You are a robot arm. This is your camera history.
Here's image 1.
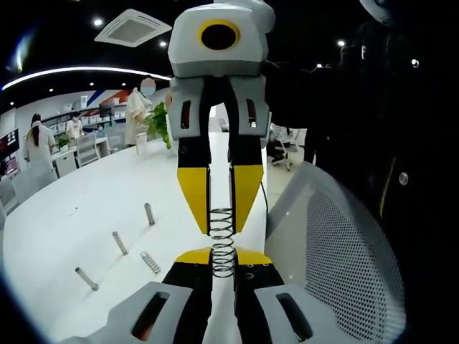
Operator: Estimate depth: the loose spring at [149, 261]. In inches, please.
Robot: I'd estimate 8.8 inches.
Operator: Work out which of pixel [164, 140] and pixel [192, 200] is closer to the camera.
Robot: That would be pixel [192, 200].
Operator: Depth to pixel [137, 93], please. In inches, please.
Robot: 51.5 inches or so.
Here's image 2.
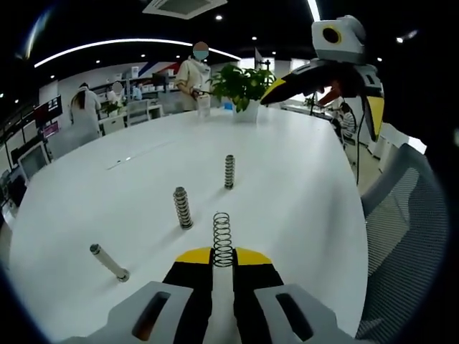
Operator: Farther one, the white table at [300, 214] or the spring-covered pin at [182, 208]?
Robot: Looks like the white table.
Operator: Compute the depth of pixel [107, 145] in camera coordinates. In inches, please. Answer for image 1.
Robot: The camera is 87.5 inches from pixel [107, 145].
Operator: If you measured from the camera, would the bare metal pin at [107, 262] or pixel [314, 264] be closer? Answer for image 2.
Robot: The bare metal pin at [107, 262], it seems.
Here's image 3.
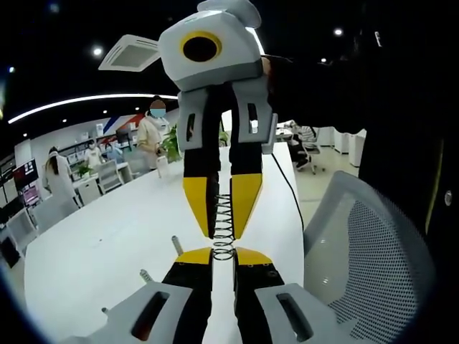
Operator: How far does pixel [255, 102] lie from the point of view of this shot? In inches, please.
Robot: Somewhere near 4.1 inches.
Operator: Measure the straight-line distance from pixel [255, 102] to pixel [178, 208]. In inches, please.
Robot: It's about 20.0 inches.
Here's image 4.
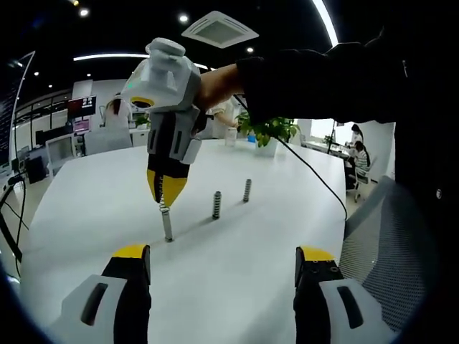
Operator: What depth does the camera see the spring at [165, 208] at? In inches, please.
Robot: 8.3 inches from the camera.
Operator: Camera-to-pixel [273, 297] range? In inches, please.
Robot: Roughly 5.6 inches.
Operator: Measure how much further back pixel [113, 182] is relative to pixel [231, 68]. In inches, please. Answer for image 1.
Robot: Something like 16.7 inches.
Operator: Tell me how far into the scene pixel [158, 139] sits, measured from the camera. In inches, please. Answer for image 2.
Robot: It's 20.2 inches away.
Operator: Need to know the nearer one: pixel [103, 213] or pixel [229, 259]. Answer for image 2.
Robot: pixel [229, 259]
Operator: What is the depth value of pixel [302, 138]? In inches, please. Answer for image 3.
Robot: Looks like 104.3 inches.
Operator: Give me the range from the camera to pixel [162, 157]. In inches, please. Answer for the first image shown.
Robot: That's 34.1 inches.
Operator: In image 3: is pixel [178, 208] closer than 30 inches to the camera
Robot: yep
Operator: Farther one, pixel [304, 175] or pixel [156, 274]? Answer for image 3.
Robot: I think pixel [304, 175].
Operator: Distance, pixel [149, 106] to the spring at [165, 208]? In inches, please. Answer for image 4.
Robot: It's about 5.7 inches.
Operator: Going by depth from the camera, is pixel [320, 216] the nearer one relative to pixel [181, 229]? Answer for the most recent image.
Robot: nope
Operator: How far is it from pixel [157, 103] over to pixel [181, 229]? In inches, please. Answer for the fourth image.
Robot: ~8.4 inches
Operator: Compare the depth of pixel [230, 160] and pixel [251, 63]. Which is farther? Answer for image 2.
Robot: My answer is pixel [251, 63].
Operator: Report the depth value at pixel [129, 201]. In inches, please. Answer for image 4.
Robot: 12.5 inches, roughly.
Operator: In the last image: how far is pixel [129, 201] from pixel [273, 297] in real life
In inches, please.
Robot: It's about 14.0 inches.
